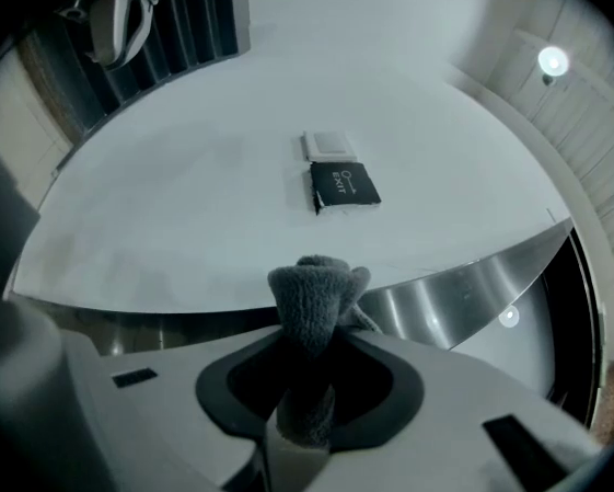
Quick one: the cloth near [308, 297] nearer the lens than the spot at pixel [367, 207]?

Yep.

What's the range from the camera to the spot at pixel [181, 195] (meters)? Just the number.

0.20

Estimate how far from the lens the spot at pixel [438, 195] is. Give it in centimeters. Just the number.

22

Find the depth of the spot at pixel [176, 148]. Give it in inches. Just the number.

10

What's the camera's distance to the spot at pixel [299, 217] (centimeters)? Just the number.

19

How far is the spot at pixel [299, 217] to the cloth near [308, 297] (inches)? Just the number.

5

